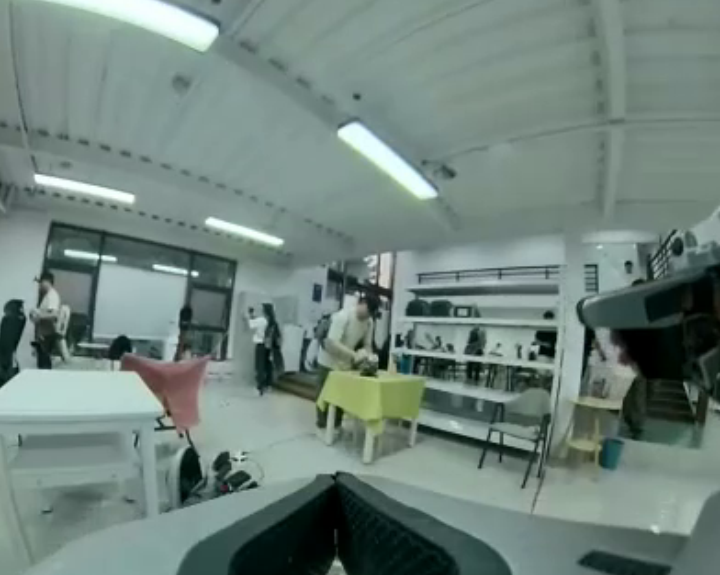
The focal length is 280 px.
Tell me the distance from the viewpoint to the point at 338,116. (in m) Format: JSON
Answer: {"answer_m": 2.140}
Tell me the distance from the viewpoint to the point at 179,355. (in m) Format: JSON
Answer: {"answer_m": 2.557}
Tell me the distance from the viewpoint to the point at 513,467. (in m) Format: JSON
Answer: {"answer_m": 2.172}
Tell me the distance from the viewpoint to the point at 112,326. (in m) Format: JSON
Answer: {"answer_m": 3.576}
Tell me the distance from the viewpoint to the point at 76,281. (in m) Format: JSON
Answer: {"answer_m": 3.171}
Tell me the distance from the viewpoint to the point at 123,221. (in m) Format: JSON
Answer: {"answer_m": 3.730}
